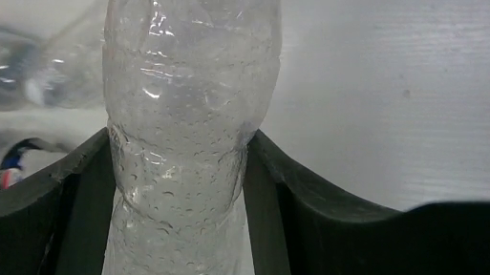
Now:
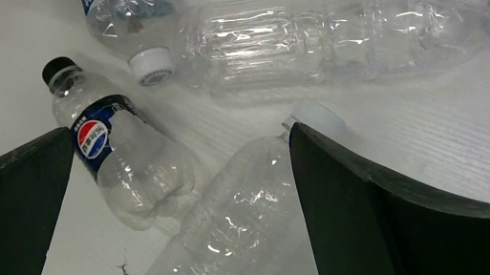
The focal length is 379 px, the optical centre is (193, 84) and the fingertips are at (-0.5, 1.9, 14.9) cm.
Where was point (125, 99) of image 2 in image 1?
[30, 140]
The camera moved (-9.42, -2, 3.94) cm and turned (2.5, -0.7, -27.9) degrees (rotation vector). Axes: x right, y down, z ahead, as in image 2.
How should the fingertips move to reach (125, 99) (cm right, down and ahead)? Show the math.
In image 1: (30, 140)
Lens distortion: small
Without the rotation = (30, 140) rotated by (-2.5, 0.7, 27.9) degrees = (24, 74)
Parallax in x = 24 - 125 = -101 px
Pixels from centre = 24 - 193 = -169 px
Depth = (focal length * move right - pixels from centre * move ahead) / parallax = (379 * (-9.42) - (-169) * 3.94) / (-101) = (-3570.18 - (-665.86)) / (-101) = -2904.32 / (-101) = 28.8 cm
Right of the camera = (x - centre x) * depth / focal length = (125 - 193) * 28.8 / 379 = -5.2 cm
Down from the camera = (y - centre y) * depth / focal length = (99 - 84) * 28.8 / 379 = 1.1 cm
From the fingertips = (right, down, depth) - fingertips = (-5.2, 1.1, 28.8) - (-0.5, 1.9, 14.9) = (-4.7, -0.8, 13.9) cm
Would the fingertips close on that exact spot? no
